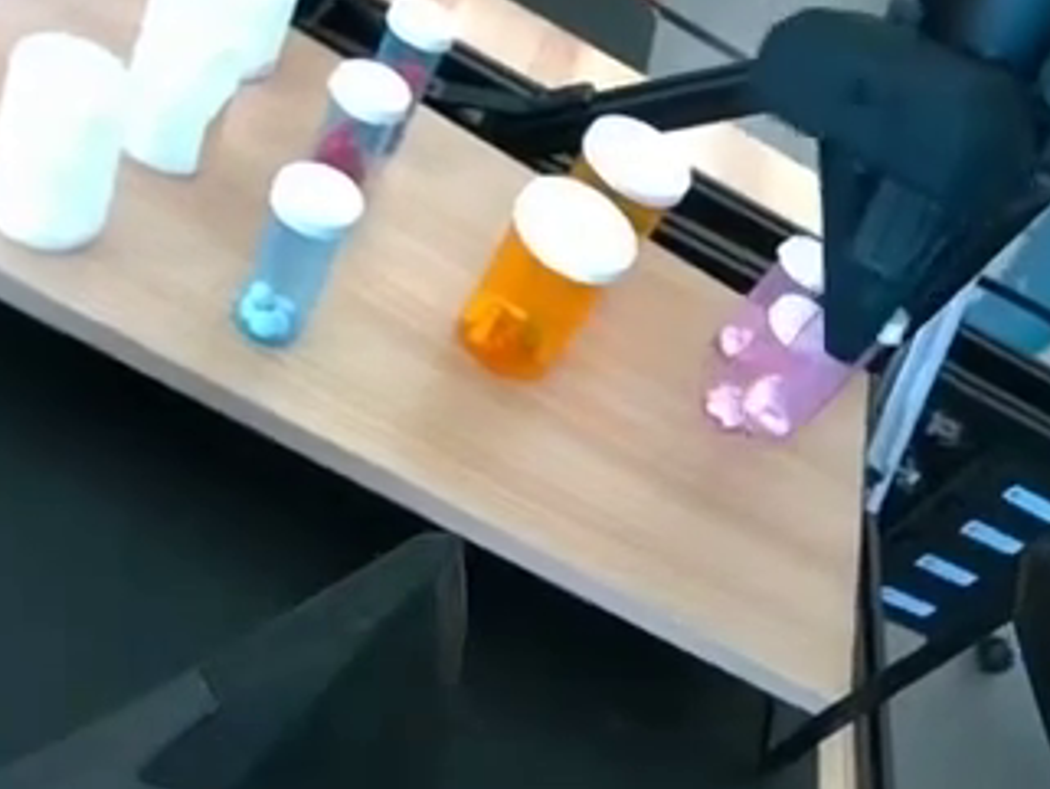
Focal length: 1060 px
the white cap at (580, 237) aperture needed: 4.5 cm
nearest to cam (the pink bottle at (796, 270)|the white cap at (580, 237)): the white cap
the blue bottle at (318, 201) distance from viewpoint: 31.9 cm
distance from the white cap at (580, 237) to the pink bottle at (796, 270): 10.9 cm
